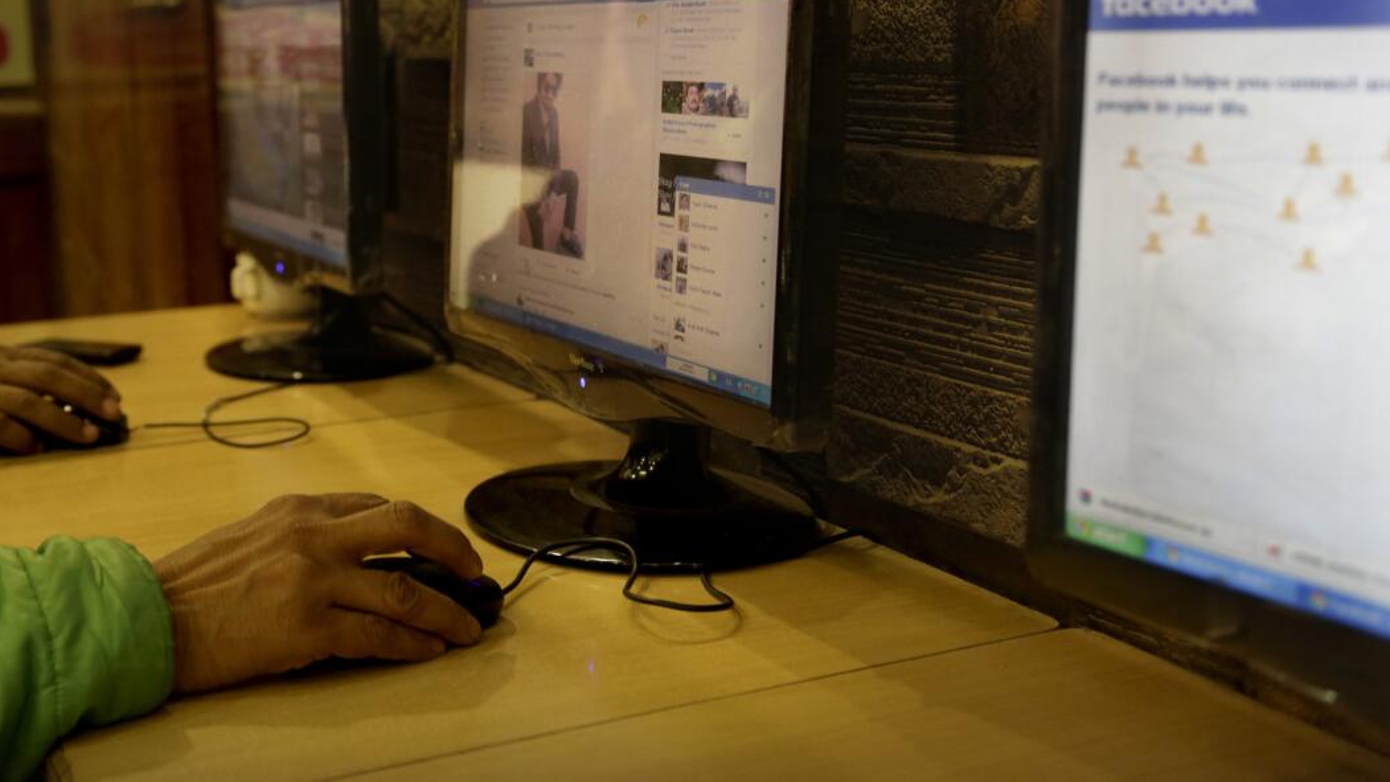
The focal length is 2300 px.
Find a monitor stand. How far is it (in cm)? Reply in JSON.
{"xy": [646, 510], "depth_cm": 126.9}
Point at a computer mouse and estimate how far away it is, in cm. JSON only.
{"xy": [449, 585], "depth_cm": 113.3}
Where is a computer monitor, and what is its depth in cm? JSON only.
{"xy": [657, 197], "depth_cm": 122.1}
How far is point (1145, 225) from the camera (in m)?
0.940
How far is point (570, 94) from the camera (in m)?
1.295
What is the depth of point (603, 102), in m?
1.262
